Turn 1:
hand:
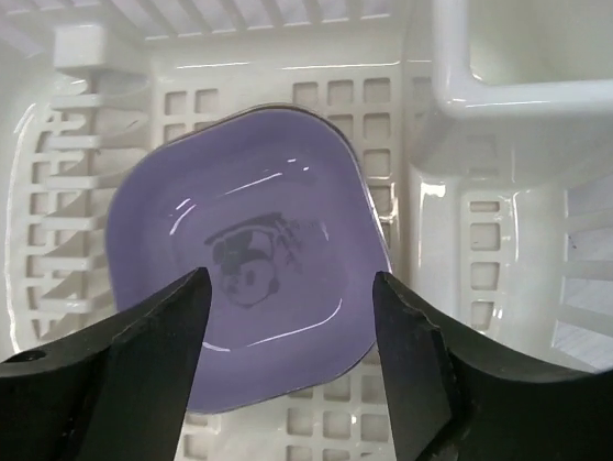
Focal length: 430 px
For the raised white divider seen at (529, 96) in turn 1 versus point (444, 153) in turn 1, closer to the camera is the raised white divider seen at (529, 96) in turn 1.
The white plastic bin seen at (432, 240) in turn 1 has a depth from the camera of 21.8 cm.
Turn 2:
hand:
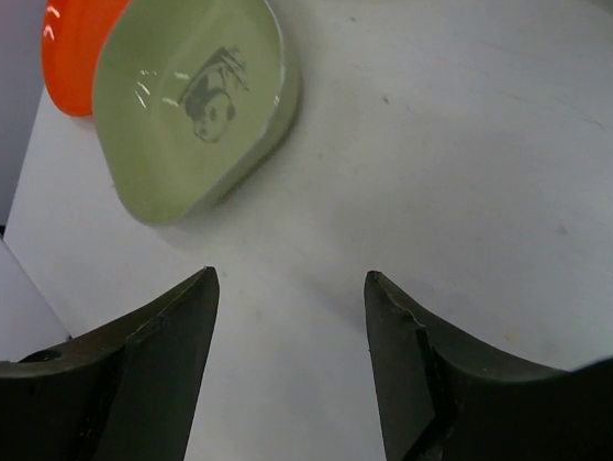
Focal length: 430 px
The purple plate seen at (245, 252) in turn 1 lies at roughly 25.5 cm from the camera.
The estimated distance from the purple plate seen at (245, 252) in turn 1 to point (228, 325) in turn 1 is 4.4 cm.
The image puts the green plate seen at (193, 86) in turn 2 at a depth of 27.9 cm.
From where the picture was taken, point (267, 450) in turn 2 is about 23.2 cm away.
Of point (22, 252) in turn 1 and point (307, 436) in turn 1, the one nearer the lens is point (307, 436) in turn 1.
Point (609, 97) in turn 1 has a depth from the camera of 14.2 cm.
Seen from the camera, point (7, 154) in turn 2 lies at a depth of 44.7 cm.
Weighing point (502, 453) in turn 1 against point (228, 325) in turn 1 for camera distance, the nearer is point (502, 453) in turn 1.
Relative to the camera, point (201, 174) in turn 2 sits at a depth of 27.1 cm.
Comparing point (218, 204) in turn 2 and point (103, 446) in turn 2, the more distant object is point (218, 204) in turn 2.
